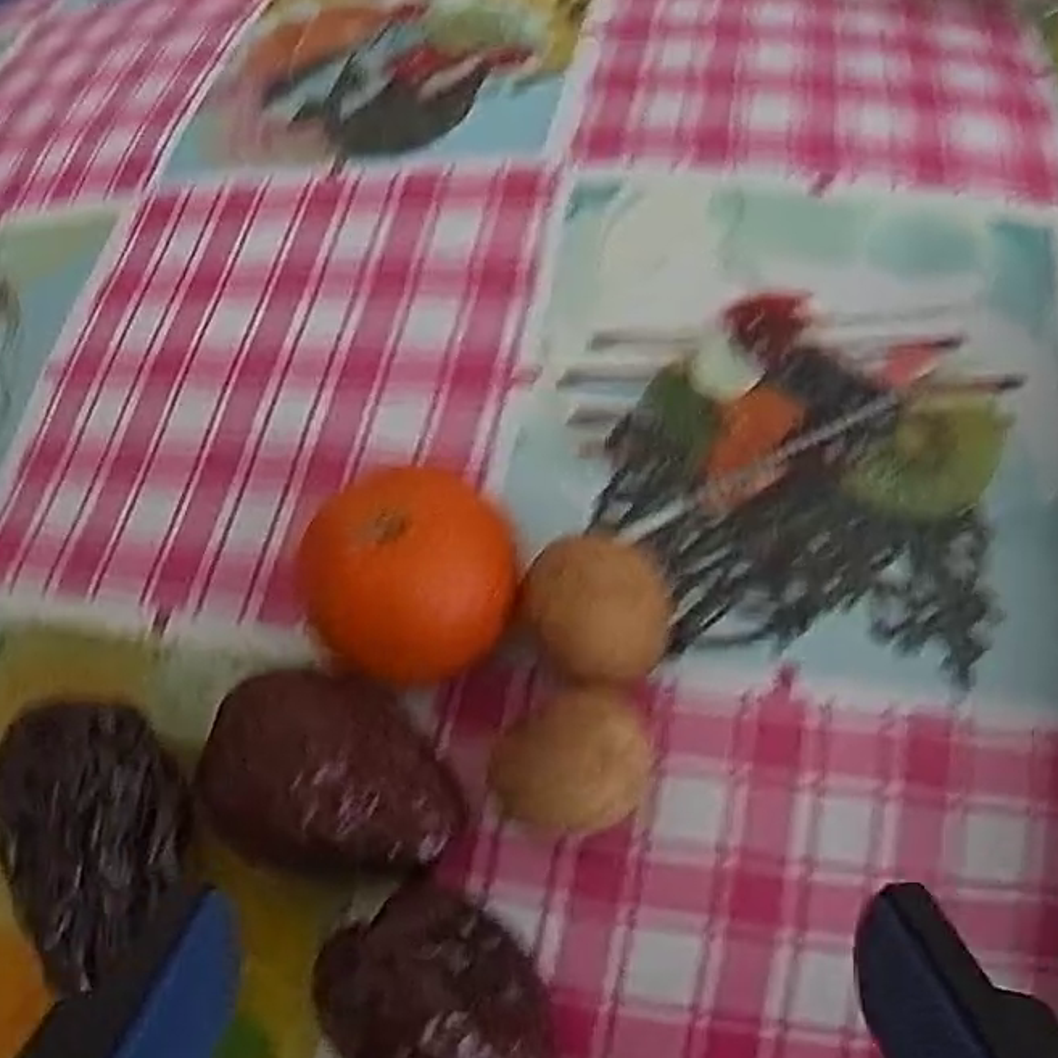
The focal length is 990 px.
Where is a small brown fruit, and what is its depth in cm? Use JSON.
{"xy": [593, 601], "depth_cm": 15.5}
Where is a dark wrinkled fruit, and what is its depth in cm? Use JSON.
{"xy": [432, 1002], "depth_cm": 12.7}
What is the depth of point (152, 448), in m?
0.209
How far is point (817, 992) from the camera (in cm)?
14.5
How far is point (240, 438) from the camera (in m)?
0.206
